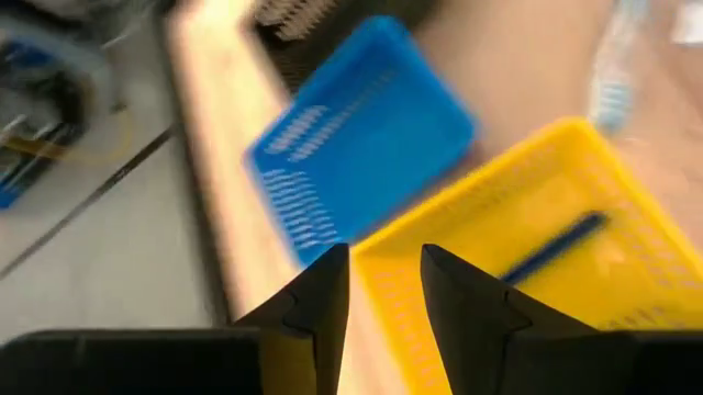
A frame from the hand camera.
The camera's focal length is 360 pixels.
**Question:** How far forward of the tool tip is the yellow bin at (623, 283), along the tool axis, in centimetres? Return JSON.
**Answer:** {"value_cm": 7.6}

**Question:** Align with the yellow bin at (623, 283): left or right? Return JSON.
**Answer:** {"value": "right"}

